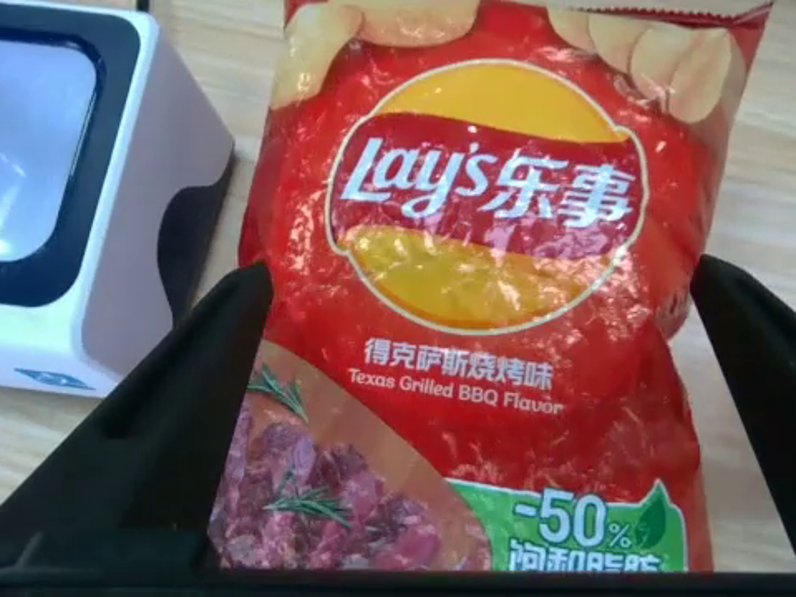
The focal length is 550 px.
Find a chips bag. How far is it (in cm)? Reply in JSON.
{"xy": [481, 315], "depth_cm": 13.7}
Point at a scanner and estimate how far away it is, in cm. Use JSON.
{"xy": [33, 199], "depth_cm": 15.5}
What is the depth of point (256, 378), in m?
0.142
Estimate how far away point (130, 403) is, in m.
0.082
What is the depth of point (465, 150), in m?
0.148
